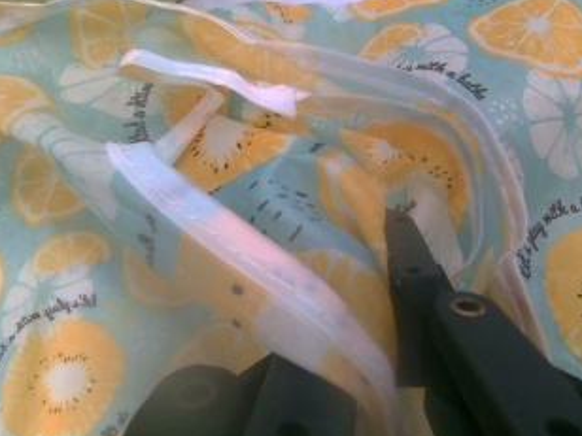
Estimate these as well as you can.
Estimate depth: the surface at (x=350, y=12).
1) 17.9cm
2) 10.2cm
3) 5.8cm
1) 17.9cm

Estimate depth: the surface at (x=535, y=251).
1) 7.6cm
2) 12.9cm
2) 12.9cm

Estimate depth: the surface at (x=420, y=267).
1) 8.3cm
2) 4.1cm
1) 8.3cm

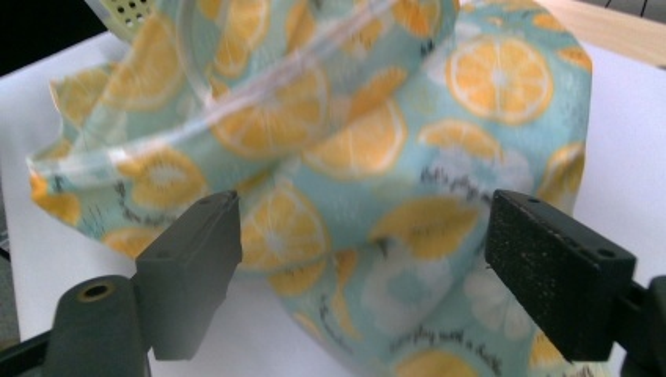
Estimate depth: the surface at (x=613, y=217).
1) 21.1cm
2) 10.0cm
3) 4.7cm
1) 21.1cm

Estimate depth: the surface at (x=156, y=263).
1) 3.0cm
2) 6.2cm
2) 6.2cm

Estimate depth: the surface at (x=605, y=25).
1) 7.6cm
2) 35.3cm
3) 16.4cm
2) 35.3cm

